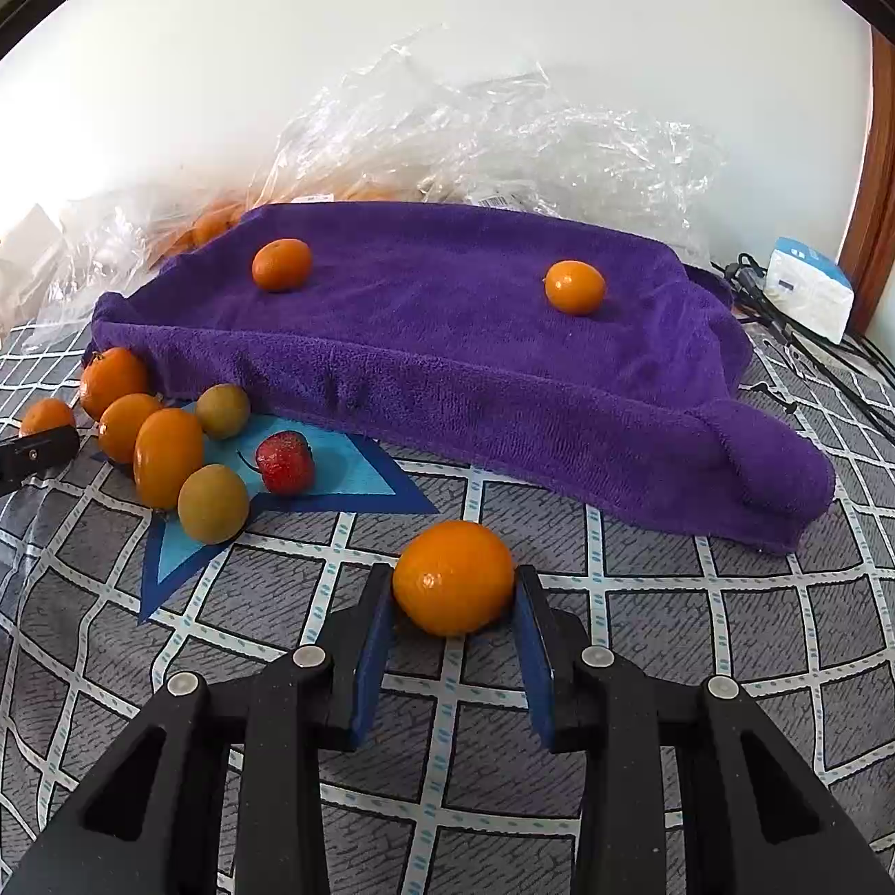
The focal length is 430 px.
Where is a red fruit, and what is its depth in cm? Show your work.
Position in the image: (284, 463)
Opposite edges: (276, 432), (292, 496)
Apparent size = √((292 - 276)² + (496 - 432)²) = 66 px
Actual size ≈ 2.3 cm
Distance from the camera = focal length × actual size / apparent size = 430 × 2.3 / 66 = 15.0 cm
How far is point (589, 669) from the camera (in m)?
0.073
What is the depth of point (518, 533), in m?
0.139
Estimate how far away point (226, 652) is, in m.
0.107
